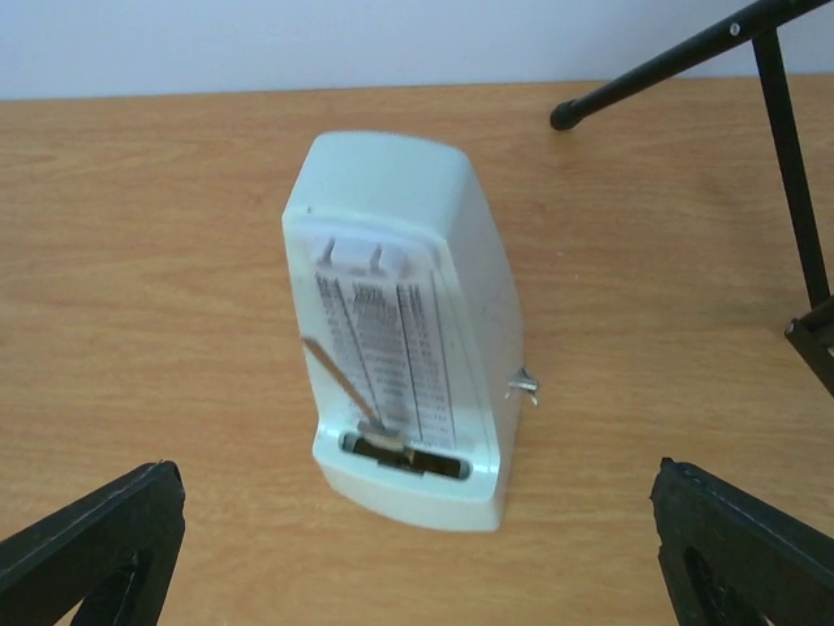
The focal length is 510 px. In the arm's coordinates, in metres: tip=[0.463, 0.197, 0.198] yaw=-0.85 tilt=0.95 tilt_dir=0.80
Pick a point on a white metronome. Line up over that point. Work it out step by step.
White metronome: at (407, 299)
Where the gripper would land: (457, 548)
Gap right in the image ≈ -0.003 m
Gap up in the image ≈ 0.045 m
Image right, in the arm's axes = (cos(yaw), sin(yaw)) = (cos(-0.85), sin(-0.85)) = (0.660, -0.751)
Image up, in the arm's axes = (-sin(yaw), cos(yaw)) = (0.751, 0.660)
Move = gap right * image right + gap up * image up = -0.003 * (0.660, -0.751) + 0.045 * (0.751, 0.660) = (0.032, 0.032) m
New position = tip + move = (0.463, 0.197) + (0.032, 0.032) = (0.495, 0.229) m
Distance to move = sqrt(0.032^2 + 0.032^2) = 0.045 m
Lined up before the move (within 0.02 m)? 0.045 >= 0.02, so no
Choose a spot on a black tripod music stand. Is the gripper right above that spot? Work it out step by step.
Black tripod music stand: at (757, 22)
Where the gripper would land: (457, 548)
Gap right in the image ≈ 0.135 m
Gap up in the image ≈ 0.185 m
Image right, in the arm's axes = (cos(yaw), sin(yaw)) = (cos(-0.85), sin(-0.85)) = (0.660, -0.751)
Image up, in the arm's axes = (-sin(yaw), cos(yaw)) = (0.751, 0.660)
Move = gap right * image right + gap up * image up = 0.135 * (0.660, -0.751) + 0.185 * (0.751, 0.660) = (0.228, 0.021) m
New position = tip + move = (0.463, 0.197) + (0.228, 0.021) = (0.691, 0.218) m
Distance to move = sqrt(0.228^2 + 0.021^2) = 0.229 m
Lined up (within 0.02 m)? 0.229 >= 0.02, so no
